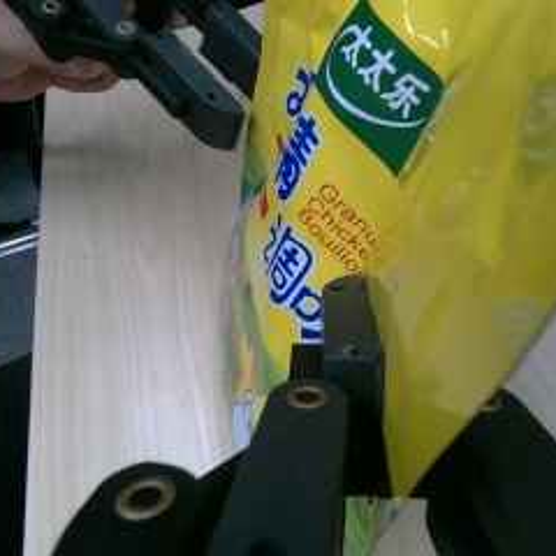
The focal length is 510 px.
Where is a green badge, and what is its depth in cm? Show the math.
Position in the image: (378, 86)
Endpoints: (342, 122), (411, 53)
Size in the image = sqrt((411 - 342)**2 + (122 - 53)**2) = 98 px
Real size ~ 1.9 cm
Distance = focal length * real size / size in the image = 510 * 1.9 / 98 = 9.9 cm
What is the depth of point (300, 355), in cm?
9.1
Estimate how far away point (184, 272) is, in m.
0.271
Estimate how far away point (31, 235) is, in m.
1.243
